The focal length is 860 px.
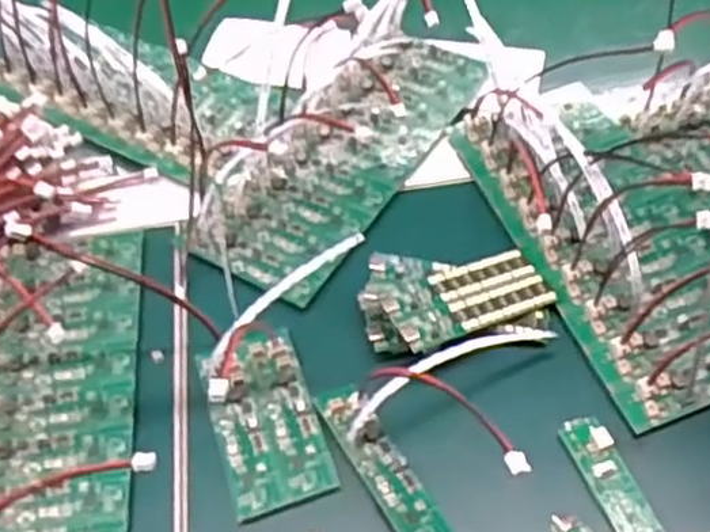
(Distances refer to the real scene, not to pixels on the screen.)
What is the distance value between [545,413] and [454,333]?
0.172ft

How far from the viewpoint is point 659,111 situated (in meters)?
0.456

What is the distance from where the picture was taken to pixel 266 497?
0.360 meters

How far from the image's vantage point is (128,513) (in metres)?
0.362

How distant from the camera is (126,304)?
0.421 metres

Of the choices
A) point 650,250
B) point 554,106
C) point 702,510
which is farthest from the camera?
point 554,106

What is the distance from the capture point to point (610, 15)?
1.683 ft

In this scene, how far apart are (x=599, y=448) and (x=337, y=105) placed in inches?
9.30

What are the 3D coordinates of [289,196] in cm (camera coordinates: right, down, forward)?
(-3.4, -3.7, 45.2)

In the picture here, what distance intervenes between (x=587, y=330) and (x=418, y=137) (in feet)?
0.483

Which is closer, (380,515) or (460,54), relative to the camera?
(380,515)

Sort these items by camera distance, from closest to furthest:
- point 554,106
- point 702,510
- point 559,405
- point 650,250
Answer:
point 702,510 < point 559,405 < point 650,250 < point 554,106

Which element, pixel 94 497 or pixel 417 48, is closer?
pixel 94 497

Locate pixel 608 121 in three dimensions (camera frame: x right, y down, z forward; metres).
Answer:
(0.137, -0.078, 0.466)

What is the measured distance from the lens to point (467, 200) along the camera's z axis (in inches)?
17.94

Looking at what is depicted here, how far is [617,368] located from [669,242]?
0.076m

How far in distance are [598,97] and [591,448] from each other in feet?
0.692

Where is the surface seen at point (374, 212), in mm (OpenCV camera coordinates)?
(10, -27, 441)

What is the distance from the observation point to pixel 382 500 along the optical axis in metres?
0.352

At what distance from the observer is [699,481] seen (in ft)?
1.156

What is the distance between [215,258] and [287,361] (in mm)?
73

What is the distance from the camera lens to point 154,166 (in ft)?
1.573

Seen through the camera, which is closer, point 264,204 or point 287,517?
point 287,517
